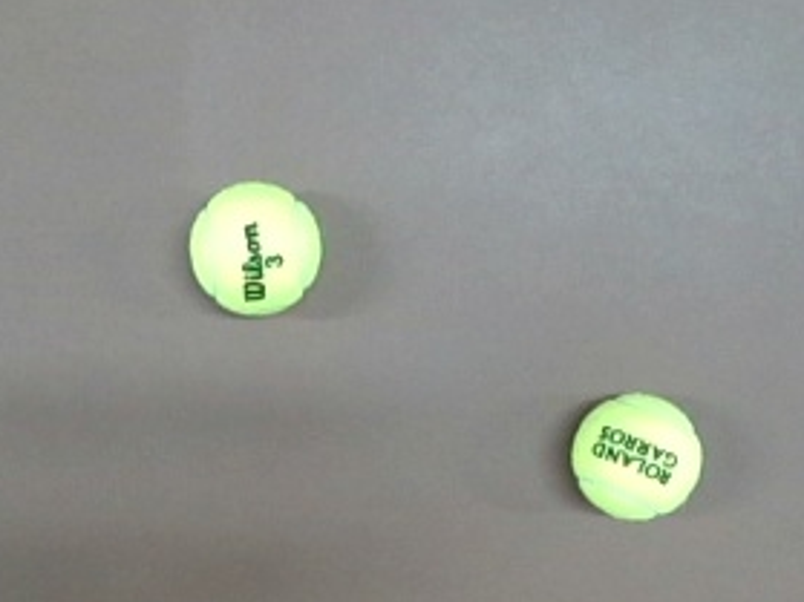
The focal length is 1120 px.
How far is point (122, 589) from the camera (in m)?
0.655
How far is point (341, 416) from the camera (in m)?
0.635
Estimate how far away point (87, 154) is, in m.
0.611
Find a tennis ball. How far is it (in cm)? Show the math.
Position in the image: (257, 246)
Edges: (256, 182), (256, 315)
Size in the image = 315 - 182 = 133 px
Physical size ≈ 6.7 cm
Distance from the camera = focal length · physical size / size in the image = 1120 · 6.7 / 133 = 56.4 cm
